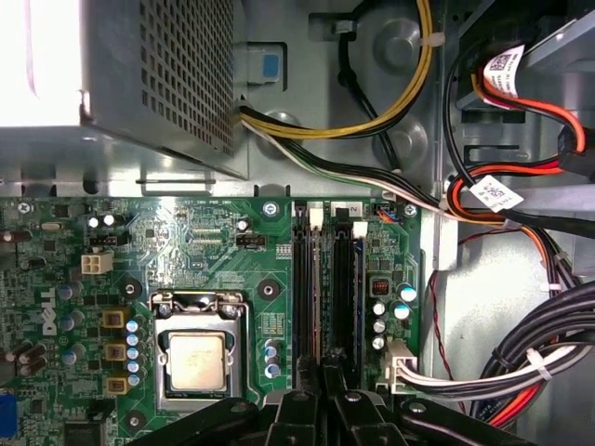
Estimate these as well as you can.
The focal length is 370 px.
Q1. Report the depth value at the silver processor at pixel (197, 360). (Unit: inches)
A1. 7.6 inches

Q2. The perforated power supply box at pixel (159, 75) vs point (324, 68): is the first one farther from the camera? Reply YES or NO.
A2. NO

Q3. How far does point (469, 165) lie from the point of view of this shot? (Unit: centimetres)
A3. 19.4 centimetres

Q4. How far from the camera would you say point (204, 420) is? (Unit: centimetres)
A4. 9.5 centimetres

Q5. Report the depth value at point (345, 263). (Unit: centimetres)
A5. 18.3 centimetres

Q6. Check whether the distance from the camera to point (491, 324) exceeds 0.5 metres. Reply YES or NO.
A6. NO

